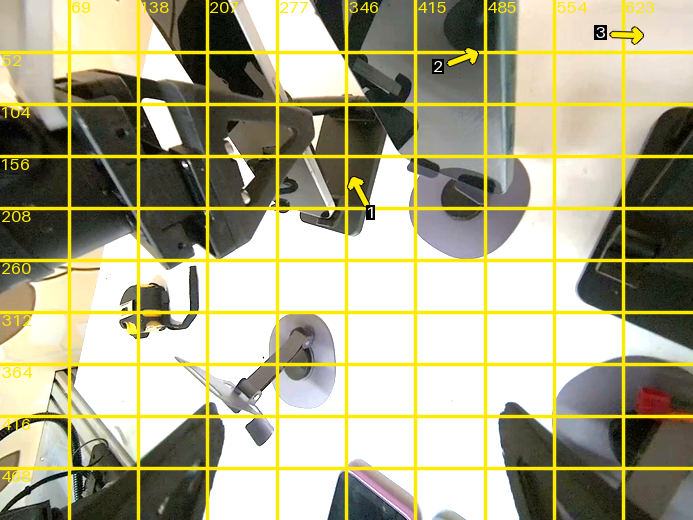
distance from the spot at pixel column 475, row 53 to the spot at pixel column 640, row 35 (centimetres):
19
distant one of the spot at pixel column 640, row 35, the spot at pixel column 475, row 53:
spot at pixel column 640, row 35
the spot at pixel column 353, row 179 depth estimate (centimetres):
26
